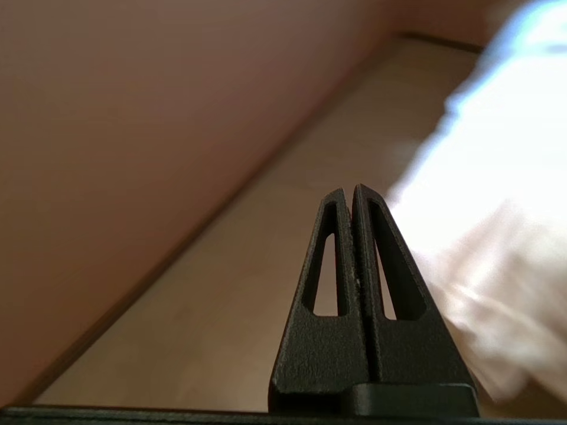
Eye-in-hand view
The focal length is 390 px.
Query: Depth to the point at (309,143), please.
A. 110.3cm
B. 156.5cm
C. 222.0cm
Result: B
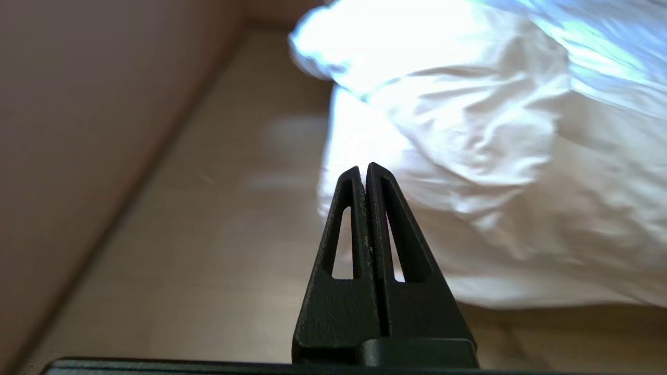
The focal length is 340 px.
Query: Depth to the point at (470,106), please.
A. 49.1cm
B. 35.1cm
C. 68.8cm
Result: A
